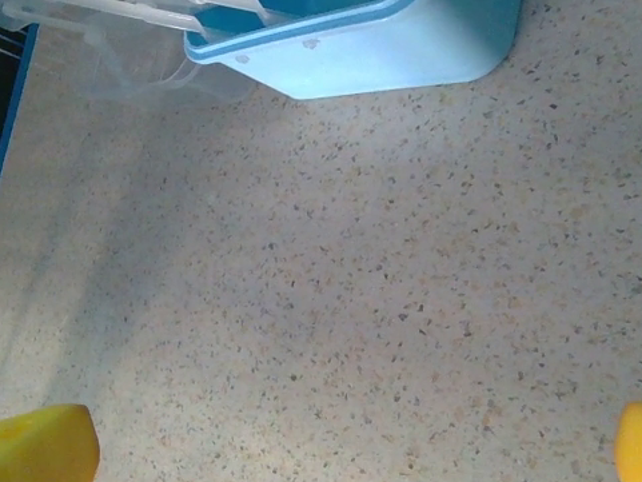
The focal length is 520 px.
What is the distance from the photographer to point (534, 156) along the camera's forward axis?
0.203m

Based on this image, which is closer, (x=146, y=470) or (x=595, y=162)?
(x=595, y=162)

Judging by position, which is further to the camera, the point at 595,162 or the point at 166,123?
the point at 166,123

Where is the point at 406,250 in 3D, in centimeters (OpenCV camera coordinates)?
(3.9, 0.4, 23.5)

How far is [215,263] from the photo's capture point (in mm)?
328

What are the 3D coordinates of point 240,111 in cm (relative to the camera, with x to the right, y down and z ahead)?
(-5.2, -8.5, 34.3)

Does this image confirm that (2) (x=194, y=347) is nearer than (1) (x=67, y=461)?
No

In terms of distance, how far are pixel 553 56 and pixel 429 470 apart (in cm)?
17.4

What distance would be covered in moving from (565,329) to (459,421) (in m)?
0.055

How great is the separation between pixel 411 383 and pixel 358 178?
104 mm

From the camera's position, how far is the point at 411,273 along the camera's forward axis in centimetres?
23.0

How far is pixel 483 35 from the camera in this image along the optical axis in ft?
0.654

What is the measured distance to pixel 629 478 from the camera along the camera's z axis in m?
0.088

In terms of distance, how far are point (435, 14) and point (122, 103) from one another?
0.363m

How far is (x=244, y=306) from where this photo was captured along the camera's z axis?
0.987 ft

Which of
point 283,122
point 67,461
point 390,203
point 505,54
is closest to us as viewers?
point 67,461

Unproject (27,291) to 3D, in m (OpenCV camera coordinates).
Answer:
(-0.287, 0.050, 0.523)

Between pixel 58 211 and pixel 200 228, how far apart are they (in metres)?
0.243

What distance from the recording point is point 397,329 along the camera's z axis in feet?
0.754

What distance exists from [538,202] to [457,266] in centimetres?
4.2

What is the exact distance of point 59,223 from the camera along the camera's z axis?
0.505 metres

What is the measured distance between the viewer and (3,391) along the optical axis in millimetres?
514

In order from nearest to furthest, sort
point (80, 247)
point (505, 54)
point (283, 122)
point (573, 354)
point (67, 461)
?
point (67, 461) < point (573, 354) < point (505, 54) < point (283, 122) < point (80, 247)
